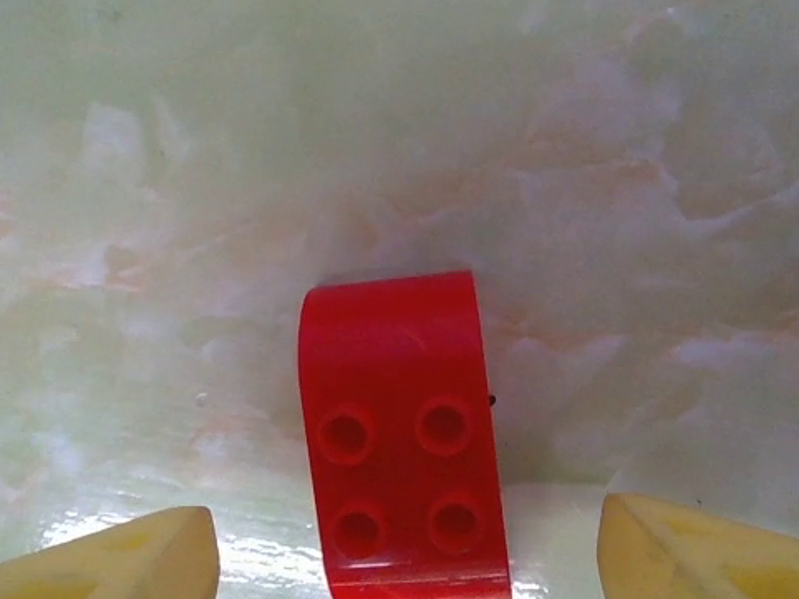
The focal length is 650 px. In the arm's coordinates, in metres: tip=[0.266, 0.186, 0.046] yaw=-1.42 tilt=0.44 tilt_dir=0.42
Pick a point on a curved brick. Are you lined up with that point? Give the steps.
Curved brick: at (403, 443)
Where the gripper would land: (416, 497)
Error right in the picture ≈ -0.002 m
Error up in the picture ≈ 0.009 m
Picture right, in the arm's axes = (cos(yaw), sin(yaw)) = (cos(-1.42), sin(-1.42)) = (0.150, -0.989)
Picture up, in the arm's axes = (-sin(yaw), cos(yaw)) = (0.989, 0.150)
Move = error right × picture right + error up × picture up = -0.002 × (0.150, -0.989) + 0.009 × (0.989, 0.150) = (0.009, 0.003) m
Target = tip + move = (0.266, 0.186) + (0.009, 0.003) = (0.275, 0.189) m
Length of the move = √(0.009² + 0.003²) = 0.009 m
Lined up (within 0.02 m)? 0.009 < 0.02, so yes
